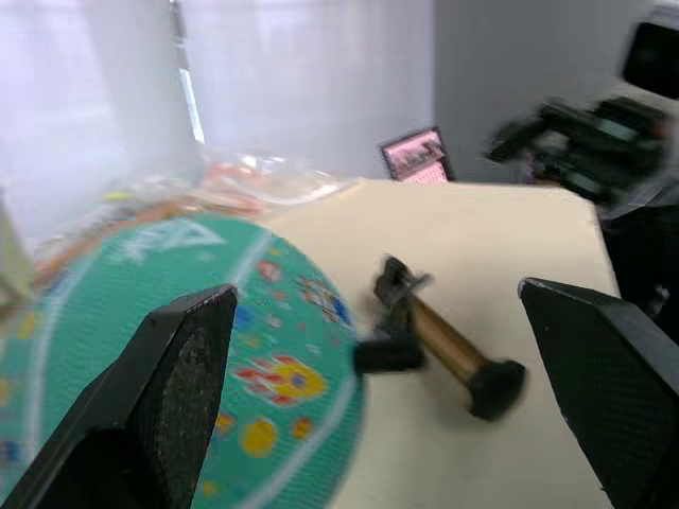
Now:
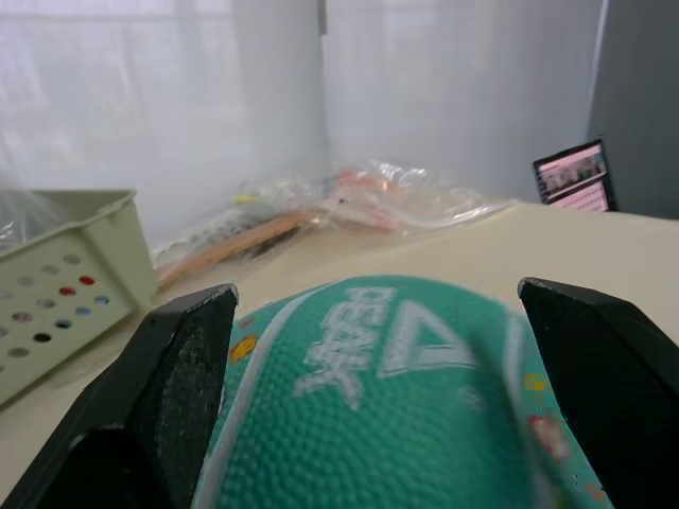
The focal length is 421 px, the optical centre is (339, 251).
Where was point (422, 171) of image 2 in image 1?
[283, 159]
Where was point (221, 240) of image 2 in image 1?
[96, 233]
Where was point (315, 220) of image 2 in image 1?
[187, 207]
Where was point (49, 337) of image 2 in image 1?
out of view
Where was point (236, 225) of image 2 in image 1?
[109, 219]
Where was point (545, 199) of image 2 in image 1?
[395, 177]
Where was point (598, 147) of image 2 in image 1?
[435, 134]
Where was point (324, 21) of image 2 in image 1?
[180, 20]
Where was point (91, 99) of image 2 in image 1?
out of view
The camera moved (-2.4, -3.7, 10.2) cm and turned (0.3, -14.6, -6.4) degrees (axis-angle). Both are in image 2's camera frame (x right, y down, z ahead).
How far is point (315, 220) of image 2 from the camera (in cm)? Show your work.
Same point in image 1: (187, 207)
Lens distortion: small
With the camera's turn undone = (187, 207) rotated by (-0.3, 14.6, 6.4) degrees = (305, 202)
Parallax in y = 202 - 220 = -18 px
Pixels from centre = 202 - 251 = -49 px
Depth = (focal length × move down - pixels from centre × move ahead) / parallax = (421 × (-3.7) - (-49) × 10.2) / (-18) = (-1557.7 - (-499.8)) / (-18) = -1057.9 / (-18) = 58.8 cm
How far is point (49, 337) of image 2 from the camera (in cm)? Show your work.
Same point in image 1: out of view, so can't triangulate
Depth by eye ≈ 33.3 cm
